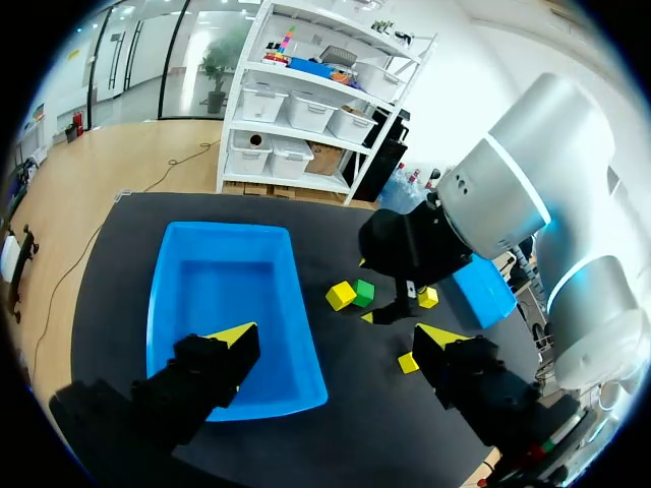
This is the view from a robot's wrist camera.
Question: Which lies at the greater depth: point column 277, row 113 or the green cube at column 363, row 291?
Answer: Comparing how far point column 277, row 113 and the green cube at column 363, row 291 are from the camera, the farther is point column 277, row 113.

Question: Point column 342, row 228 and the green cube at column 363, row 291: distance?
Answer: Straight-line distance, point column 342, row 228 to the green cube at column 363, row 291: 6.7 inches.

Question: Could you estimate how far point column 282, row 204 is from the camera?
Answer: In camera coordinates, point column 282, row 204 has a depth of 16.9 inches.

Question: what is distance of point column 156, row 271 to the camera
Answer: Point column 156, row 271 sits 6.8 inches from the camera.

Question: Need depth of point column 342, row 228 from the camera.
Answer: The camera depth at point column 342, row 228 is 18.1 inches.

